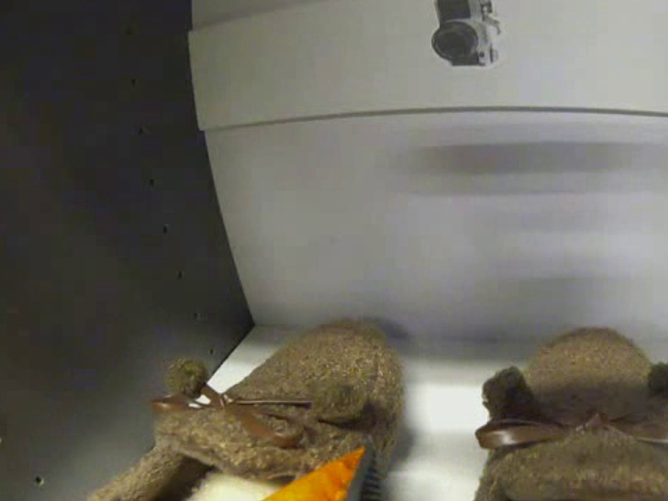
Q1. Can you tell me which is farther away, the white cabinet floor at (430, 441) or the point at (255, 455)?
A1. Between the point at (255, 455) and the white cabinet floor at (430, 441), the one that lies farther from the camera is the white cabinet floor at (430, 441).

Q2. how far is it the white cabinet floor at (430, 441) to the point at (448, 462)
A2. distance from the white cabinet floor at (430, 441) to the point at (448, 462) is roughly 1.8 centimeters

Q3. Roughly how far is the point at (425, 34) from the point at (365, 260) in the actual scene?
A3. The vector from the point at (425, 34) to the point at (365, 260) has a length of 15.0 centimeters.

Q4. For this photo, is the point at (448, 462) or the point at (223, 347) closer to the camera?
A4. From the camera's viewpoint, the closer of the point at (448, 462) and the point at (223, 347) is the point at (448, 462).

